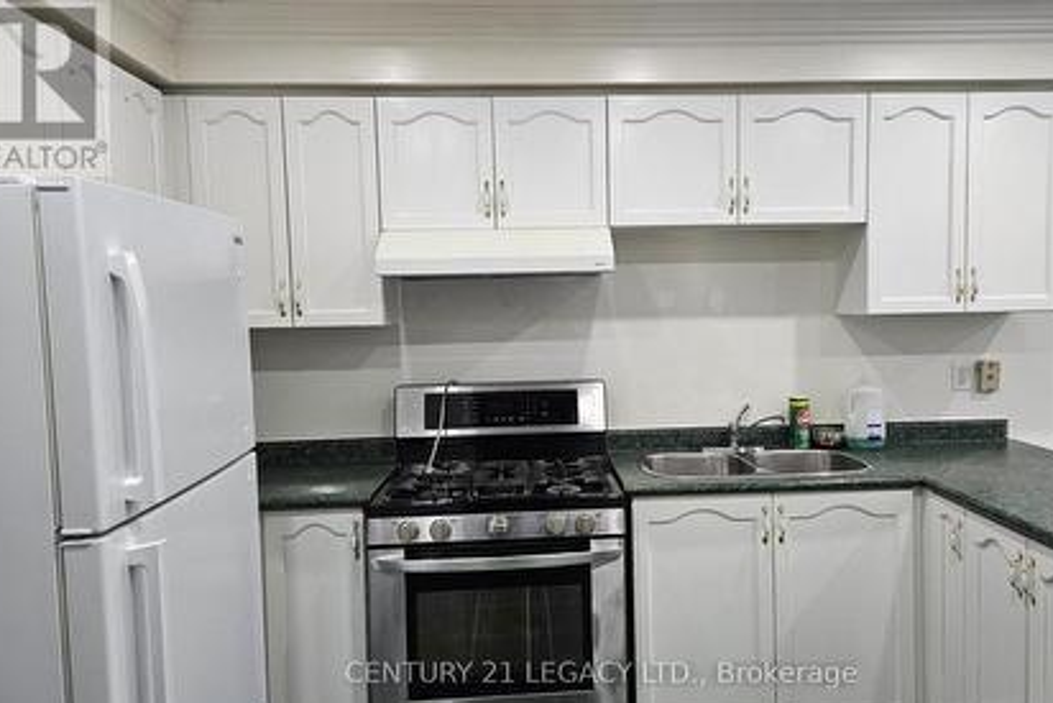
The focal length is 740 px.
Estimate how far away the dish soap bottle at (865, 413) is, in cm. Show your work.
Edge pixels: (865, 385), (865, 449)
True size ≈ 23.9 cm
Size in pixels = 449 - 385 = 64 px
Distance = focal length * true size / size in pixels = 740 * 23.9 / 64 = 276.3 cm
